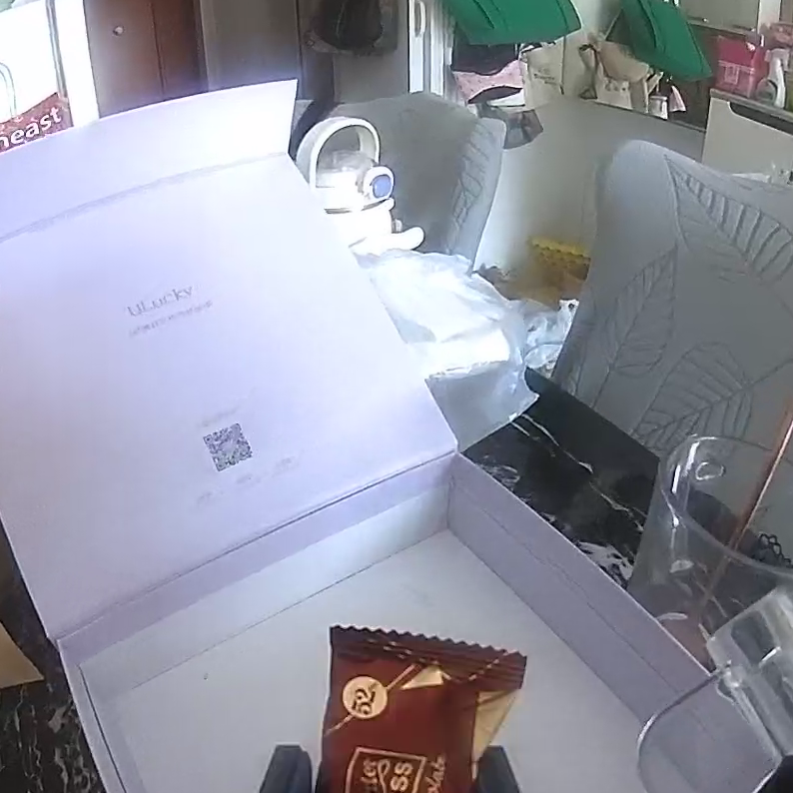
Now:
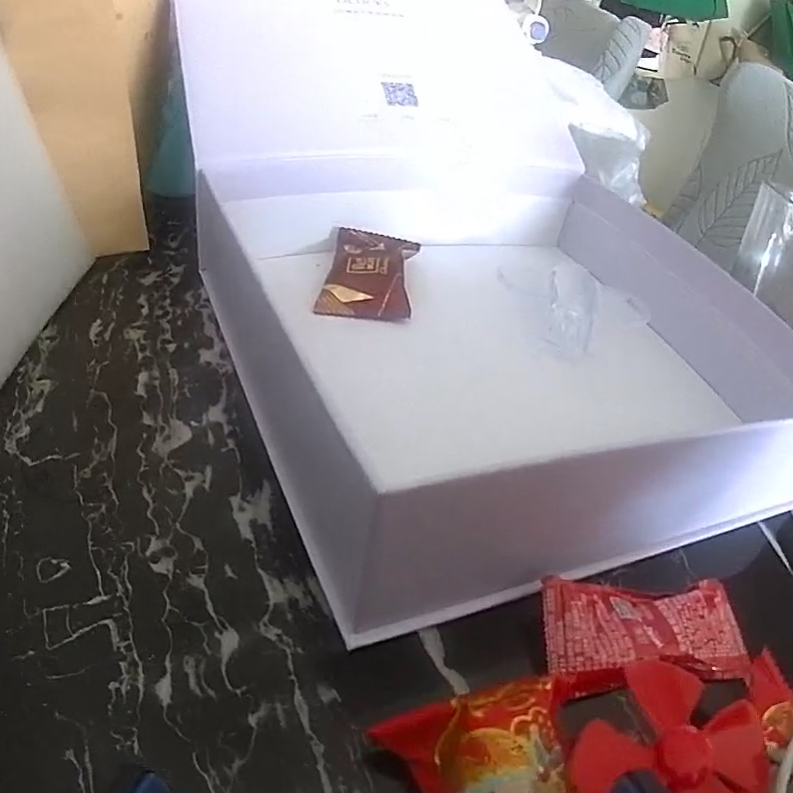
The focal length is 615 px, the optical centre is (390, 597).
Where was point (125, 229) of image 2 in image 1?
[10, 666]
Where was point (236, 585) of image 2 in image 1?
out of view
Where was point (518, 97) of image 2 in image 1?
[363, 374]
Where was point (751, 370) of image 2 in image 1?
[661, 698]
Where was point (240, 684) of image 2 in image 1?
out of view
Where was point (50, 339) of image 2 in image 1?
out of view
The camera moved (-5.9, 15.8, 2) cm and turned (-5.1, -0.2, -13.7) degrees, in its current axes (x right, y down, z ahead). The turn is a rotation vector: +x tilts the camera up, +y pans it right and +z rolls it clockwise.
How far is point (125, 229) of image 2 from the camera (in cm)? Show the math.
Same point in image 1: (10, 666)
Lens distortion: too large to triangulate
Estimated depth ≈ 26.0 cm
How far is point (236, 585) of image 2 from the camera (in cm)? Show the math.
Same point in image 1: out of view, so can't triangulate
Estimated depth ≈ 17.4 cm
